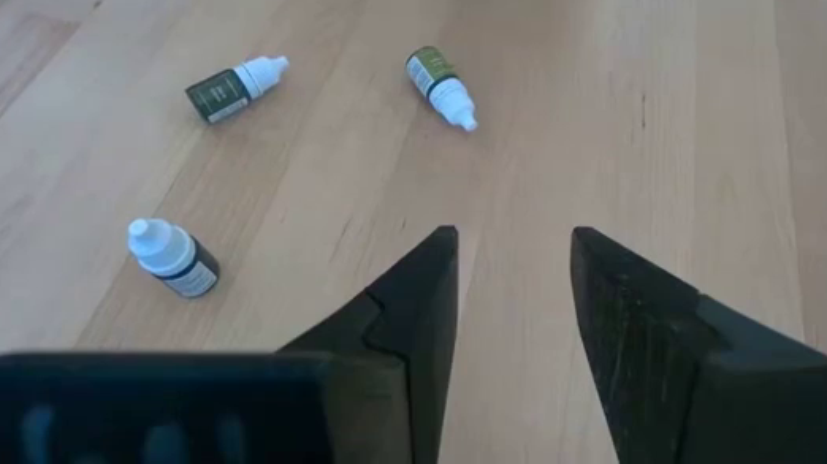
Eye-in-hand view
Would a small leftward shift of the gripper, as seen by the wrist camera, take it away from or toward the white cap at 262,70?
toward
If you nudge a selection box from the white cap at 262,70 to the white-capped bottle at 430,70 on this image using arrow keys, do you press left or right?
right
